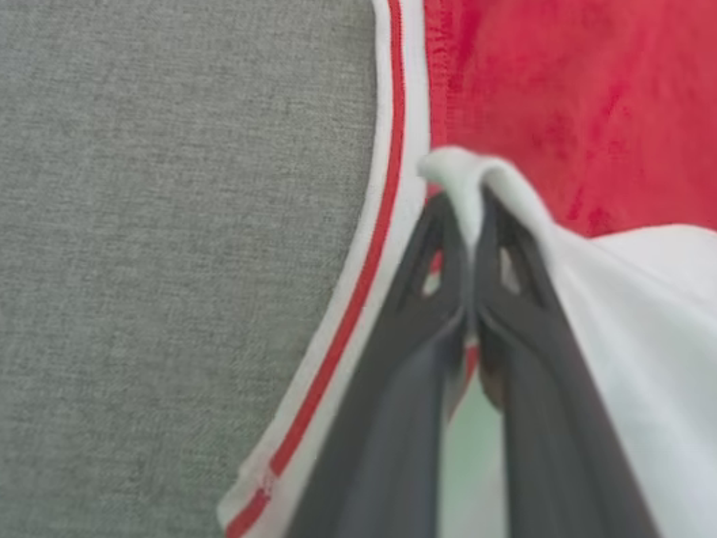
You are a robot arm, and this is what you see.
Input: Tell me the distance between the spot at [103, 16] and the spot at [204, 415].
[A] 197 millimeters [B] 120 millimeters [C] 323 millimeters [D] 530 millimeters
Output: B
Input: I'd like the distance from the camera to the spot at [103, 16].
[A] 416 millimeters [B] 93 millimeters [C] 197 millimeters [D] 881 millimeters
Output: C
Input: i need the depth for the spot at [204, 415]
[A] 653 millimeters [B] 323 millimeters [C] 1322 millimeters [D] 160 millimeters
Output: D
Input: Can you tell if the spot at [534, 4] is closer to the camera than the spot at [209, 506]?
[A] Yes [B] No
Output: B
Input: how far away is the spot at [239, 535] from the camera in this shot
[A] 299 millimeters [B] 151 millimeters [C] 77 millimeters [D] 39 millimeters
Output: B
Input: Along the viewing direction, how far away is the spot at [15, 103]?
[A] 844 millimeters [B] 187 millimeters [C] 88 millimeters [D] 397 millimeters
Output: B
